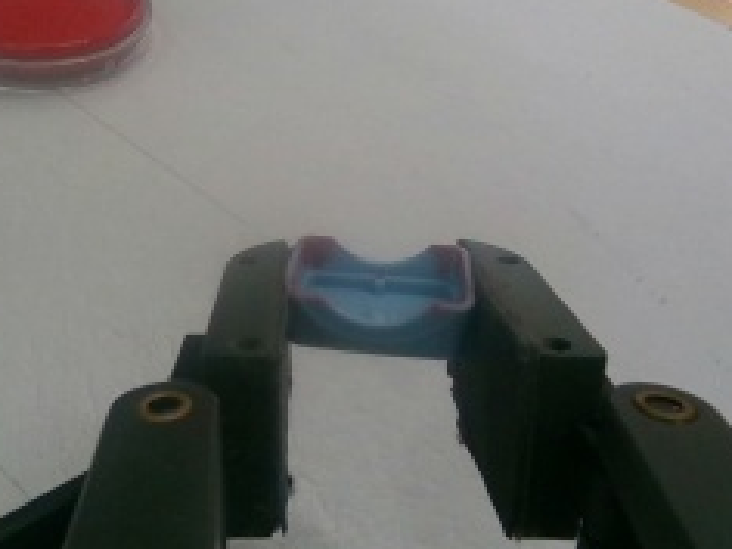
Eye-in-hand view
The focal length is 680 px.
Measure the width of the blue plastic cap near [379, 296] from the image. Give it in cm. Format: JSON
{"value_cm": 1.1}
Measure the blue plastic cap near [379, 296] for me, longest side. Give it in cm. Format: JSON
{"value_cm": 2.3}
